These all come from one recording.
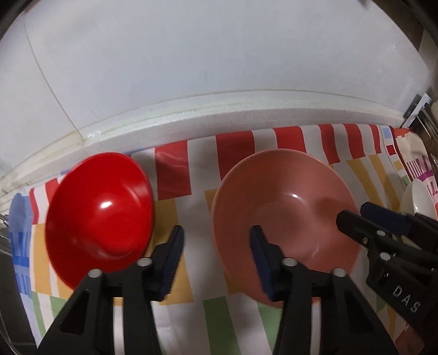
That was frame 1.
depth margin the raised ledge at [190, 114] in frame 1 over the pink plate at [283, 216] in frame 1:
3.2 cm
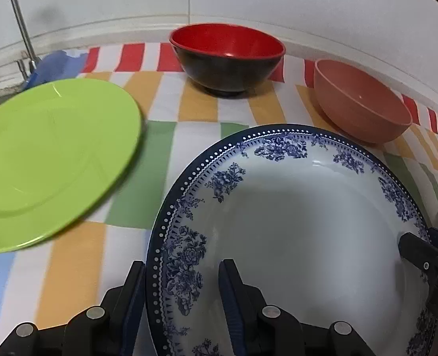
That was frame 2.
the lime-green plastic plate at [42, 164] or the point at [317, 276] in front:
the point at [317, 276]
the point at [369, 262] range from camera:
13.8 cm
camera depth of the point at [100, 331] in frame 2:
6.1 cm
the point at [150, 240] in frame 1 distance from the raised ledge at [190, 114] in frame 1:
13.4 cm
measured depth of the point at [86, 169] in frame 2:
15.4 cm
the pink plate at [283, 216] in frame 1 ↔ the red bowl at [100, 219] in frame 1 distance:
17.3 cm
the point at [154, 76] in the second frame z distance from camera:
26.3 cm
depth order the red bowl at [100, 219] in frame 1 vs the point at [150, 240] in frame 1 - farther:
the red bowl at [100, 219] in frame 1
